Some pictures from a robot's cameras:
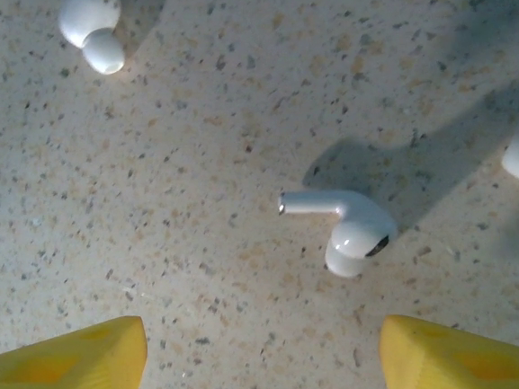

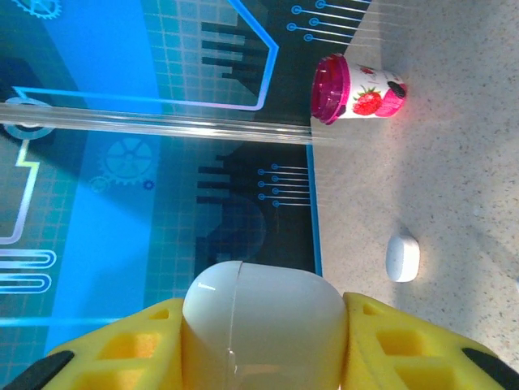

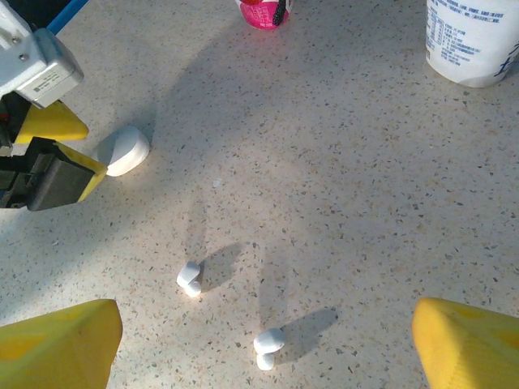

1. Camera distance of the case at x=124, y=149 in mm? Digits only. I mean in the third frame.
316
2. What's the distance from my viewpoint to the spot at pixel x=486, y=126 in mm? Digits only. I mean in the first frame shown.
89
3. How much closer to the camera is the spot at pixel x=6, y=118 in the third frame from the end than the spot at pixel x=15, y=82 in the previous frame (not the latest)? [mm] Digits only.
608
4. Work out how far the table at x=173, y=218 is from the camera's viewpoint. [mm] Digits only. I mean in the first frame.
123
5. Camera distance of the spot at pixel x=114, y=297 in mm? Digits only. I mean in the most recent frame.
278
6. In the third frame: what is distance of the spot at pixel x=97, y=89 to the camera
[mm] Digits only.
421
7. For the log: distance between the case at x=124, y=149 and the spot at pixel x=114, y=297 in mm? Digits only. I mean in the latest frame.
142
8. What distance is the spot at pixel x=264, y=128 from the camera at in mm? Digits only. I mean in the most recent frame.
301
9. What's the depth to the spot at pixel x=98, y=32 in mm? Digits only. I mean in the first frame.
110
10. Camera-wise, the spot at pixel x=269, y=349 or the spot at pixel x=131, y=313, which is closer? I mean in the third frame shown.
spot at pixel x=269, y=349
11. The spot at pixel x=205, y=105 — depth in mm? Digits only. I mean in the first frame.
113
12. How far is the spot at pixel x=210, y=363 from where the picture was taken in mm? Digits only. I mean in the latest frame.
229
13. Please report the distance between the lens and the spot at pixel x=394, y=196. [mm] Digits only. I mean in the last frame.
236
